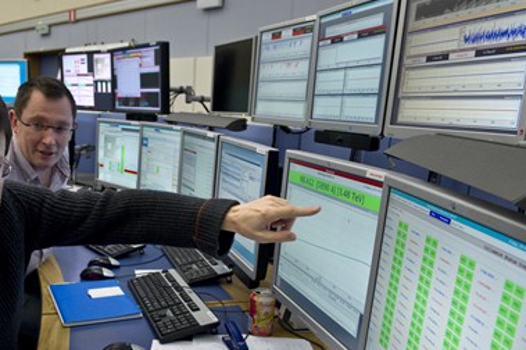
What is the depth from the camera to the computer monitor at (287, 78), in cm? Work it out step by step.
Edges: (287, 21), (279, 125)
True size across the view: about 33.2 cm
Apparent size = sqrt((287 - 279)^2 + (125 - 21)^2) = 104 px
Focal length: about 500 px
Distance from the camera = focal length * true size / apparent size = 500 * 33.2 / 104 = 159.6 cm
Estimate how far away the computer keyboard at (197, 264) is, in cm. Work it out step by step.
Edges: (162, 248), (231, 276)
True size across the view: about 25.1 cm
Apparent size = sqrt((231 - 162)^2 + (276 - 248)^2) = 74 px
Distance from the camera = focal length * true size / apparent size = 500 * 25.1 / 74 = 169.6 cm
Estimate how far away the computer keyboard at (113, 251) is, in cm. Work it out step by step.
Edges: (87, 247), (145, 247)
True size across the view: about 21.7 cm
Apparent size = 145 - 87 = 58 px
Distance from the camera = focal length * true size / apparent size = 500 * 21.7 / 58 = 187.1 cm
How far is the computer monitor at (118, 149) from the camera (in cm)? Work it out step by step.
Edges: (119, 119), (116, 187)
True size across the view: about 35.5 cm
Apparent size = sqrt((119 - 116)^2 + (187 - 119)^2) = 68 px
Distance from the camera = focal length * true size / apparent size = 500 * 35.5 / 68 = 261.0 cm
